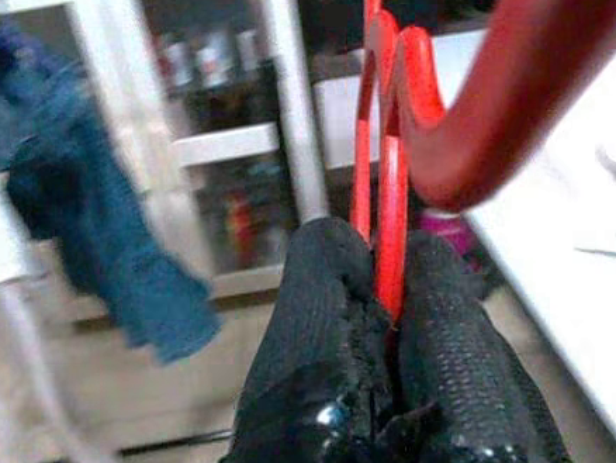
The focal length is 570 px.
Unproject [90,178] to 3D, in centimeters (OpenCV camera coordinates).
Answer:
(-24.1, -6.0, 63.8)

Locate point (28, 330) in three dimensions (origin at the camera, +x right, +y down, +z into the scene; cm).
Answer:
(-33.6, 11.8, 70.5)

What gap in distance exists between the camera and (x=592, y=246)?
0.317 metres

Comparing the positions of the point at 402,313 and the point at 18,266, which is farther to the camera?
the point at 18,266

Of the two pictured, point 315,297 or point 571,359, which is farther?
point 571,359

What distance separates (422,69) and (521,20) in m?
0.027

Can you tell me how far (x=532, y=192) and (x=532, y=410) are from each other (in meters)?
0.329

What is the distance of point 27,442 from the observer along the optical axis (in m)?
0.878

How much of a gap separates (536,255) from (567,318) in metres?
0.053

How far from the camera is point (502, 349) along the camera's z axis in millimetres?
69

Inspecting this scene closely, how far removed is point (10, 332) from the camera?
28.01 inches

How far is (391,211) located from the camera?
78 mm

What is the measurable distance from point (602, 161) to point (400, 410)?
33.6cm

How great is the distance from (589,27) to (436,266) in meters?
0.041

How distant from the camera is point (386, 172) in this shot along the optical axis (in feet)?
0.267

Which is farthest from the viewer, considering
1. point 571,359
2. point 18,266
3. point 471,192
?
point 18,266

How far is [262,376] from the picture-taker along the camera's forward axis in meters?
0.064

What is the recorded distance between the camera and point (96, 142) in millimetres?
613

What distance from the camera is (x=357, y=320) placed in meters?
0.068

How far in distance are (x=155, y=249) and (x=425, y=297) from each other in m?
0.620

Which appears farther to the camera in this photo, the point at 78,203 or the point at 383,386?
the point at 78,203

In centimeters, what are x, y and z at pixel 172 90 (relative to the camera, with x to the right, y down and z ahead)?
(-27.2, -28.3, 114.3)

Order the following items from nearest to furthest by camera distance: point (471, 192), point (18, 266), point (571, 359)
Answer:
point (471, 192)
point (571, 359)
point (18, 266)
